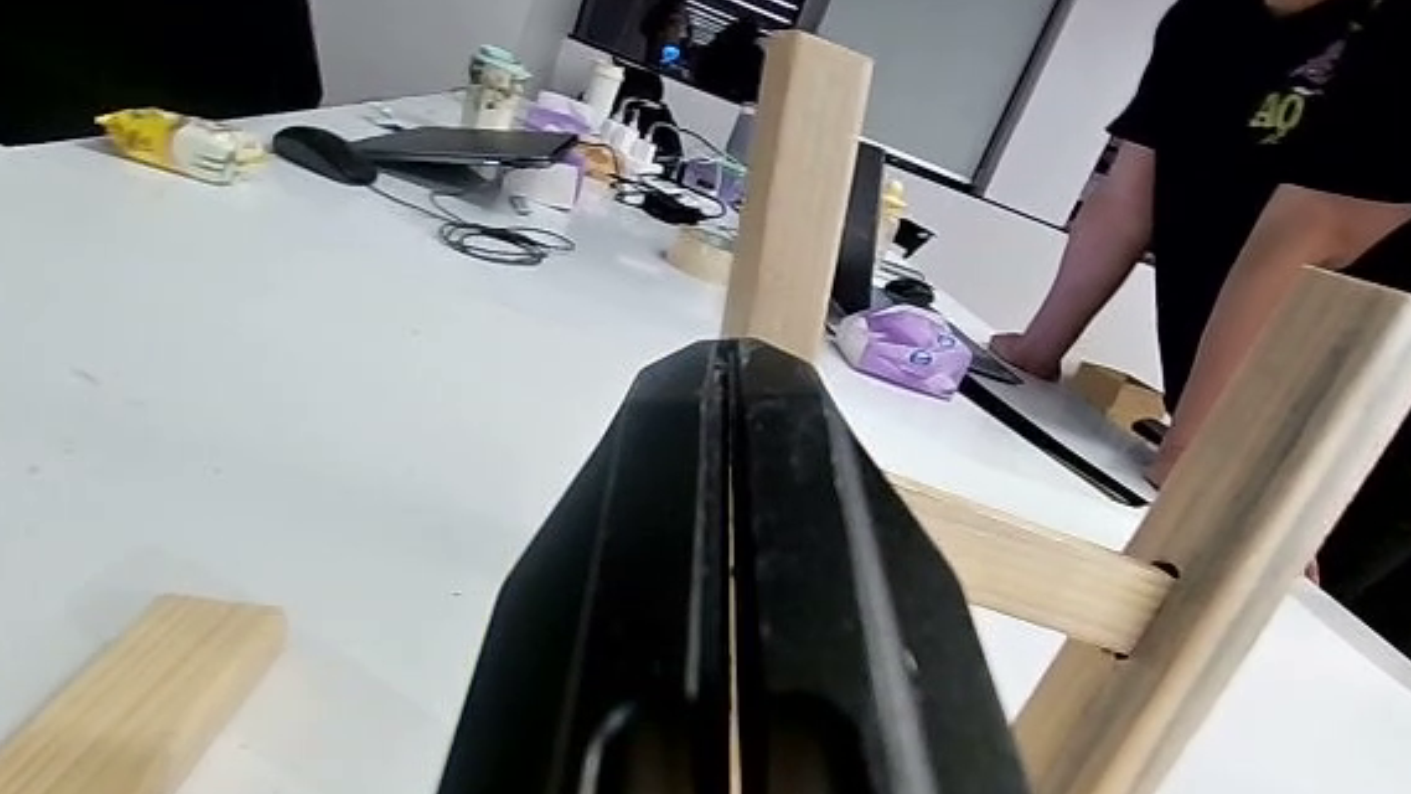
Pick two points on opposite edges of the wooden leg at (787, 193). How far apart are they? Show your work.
Physical size ≈ 2.1 cm
Edge pixels: (750, 187), (845, 203)
Apparent size = √((845 - 750)² + (203 - 187)²) = 96 px
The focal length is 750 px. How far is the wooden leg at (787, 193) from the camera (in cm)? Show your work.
Distance = focal length · physical size / apparent size = 750 · 2.1 / 96 = 16.4 cm
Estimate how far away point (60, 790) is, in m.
0.171
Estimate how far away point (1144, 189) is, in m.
1.025
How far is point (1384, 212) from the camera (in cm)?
73.3
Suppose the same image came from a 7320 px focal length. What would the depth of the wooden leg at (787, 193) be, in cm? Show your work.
Distance = focal length · physical size / apparent size = 7320 · 2.1 / 96 = 160.1 cm
